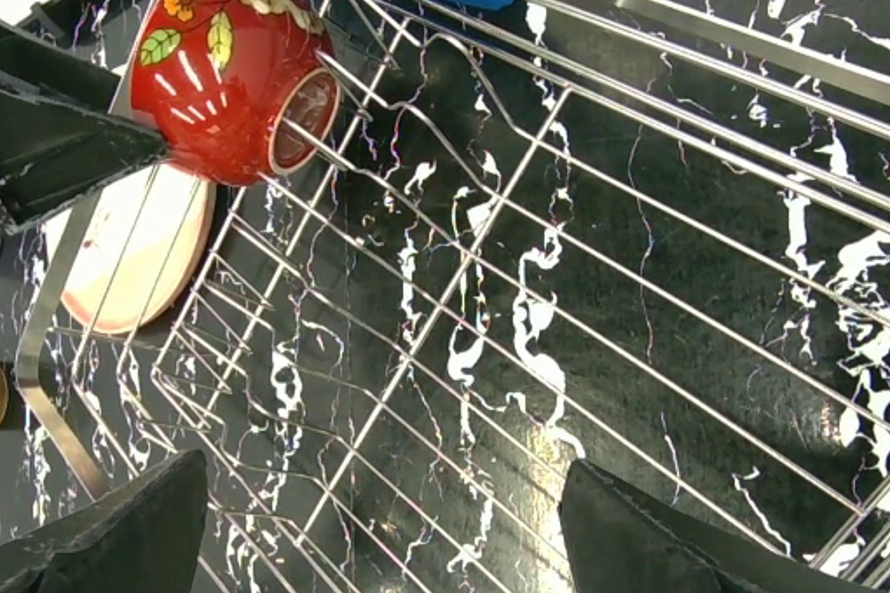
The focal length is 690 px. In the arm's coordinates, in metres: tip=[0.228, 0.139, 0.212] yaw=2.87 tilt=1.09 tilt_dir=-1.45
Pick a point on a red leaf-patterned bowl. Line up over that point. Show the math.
Red leaf-patterned bowl: at (225, 65)
Spot straight below the gripper: (640, 454)
Offset right in the picture ≈ -0.138 m
Offset up in the picture ≈ 0.173 m
Picture right, in the arm's axes = (cos(yaw), sin(yaw)) = (cos(2.87), sin(2.87)) = (-0.963, 0.268)
Picture up, in the arm's axes = (-sin(yaw), cos(yaw)) = (-0.268, -0.963)
Move = offset right × picture right + offset up × picture up = -0.138 × (-0.963, 0.268) + 0.173 × (-0.268, -0.963) = (0.087, -0.204) m
Goal = tip + move = (0.228, 0.139) + (0.087, -0.204) = (0.315, -0.065) m
Length of the move = √(0.087² + (-0.204)²) = 0.222 m
Lined up before the move (within 0.02 m)? 0.222 ≥ 0.02, so no
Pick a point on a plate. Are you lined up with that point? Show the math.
Plate: at (147, 236)
Spot straight below the gripper: (640, 454)
Offset right in the picture ≈ -0.351 m
Offset up in the picture ≈ 0.162 m
Picture right, in the arm's axes = (cos(yaw), sin(yaw)) = (cos(2.87), sin(2.87)) = (-0.963, 0.268)
Picture up, in the arm's axes = (-sin(yaw), cos(yaw)) = (-0.268, -0.963)
Move = offset right × picture right + offset up × picture up = -0.351 × (-0.963, 0.268) + 0.162 × (-0.268, -0.963) = (0.295, -0.250) m
Goal = tip + move = (0.228, 0.139) + (0.295, -0.250) = (0.523, -0.111) m
Length of the move = √(0.295² + (-0.250)²) = 0.387 m
Lined up (within 0.02 m)? 0.387 ≥ 0.02, so no
